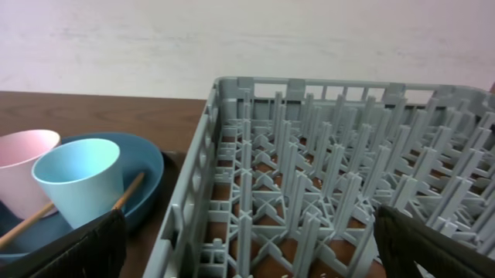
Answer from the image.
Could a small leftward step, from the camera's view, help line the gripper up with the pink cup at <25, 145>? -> Yes
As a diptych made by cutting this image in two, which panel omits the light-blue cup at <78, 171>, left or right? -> Right
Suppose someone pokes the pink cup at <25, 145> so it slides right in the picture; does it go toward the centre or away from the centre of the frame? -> Toward the centre
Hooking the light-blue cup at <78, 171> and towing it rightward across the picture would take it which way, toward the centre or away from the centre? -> Toward the centre
